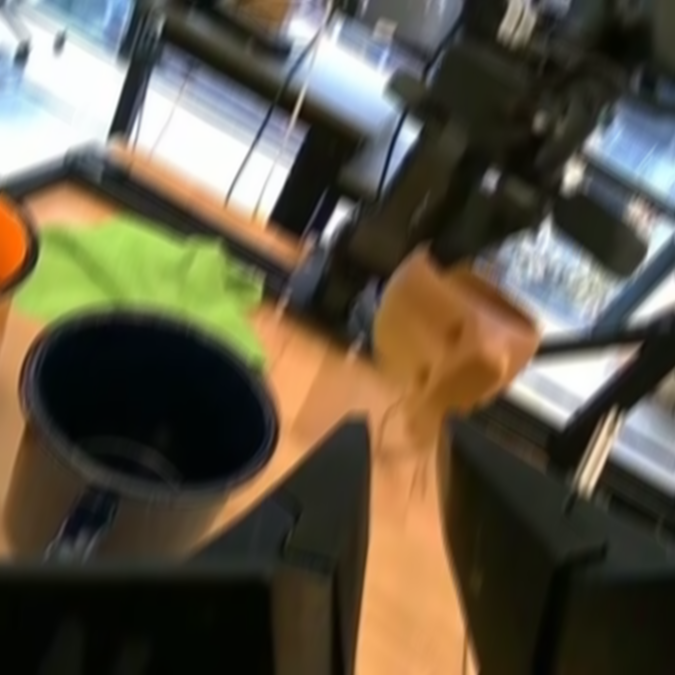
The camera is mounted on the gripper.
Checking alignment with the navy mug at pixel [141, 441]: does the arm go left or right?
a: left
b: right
a
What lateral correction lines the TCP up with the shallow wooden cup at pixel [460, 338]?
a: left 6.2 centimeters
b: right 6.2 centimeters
b
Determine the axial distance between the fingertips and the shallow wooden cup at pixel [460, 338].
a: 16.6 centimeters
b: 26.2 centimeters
b
